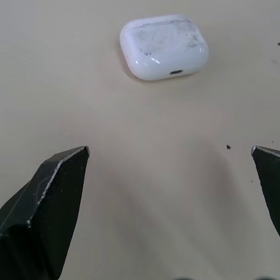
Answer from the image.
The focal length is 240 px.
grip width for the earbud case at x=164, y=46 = 4.9 centimetres
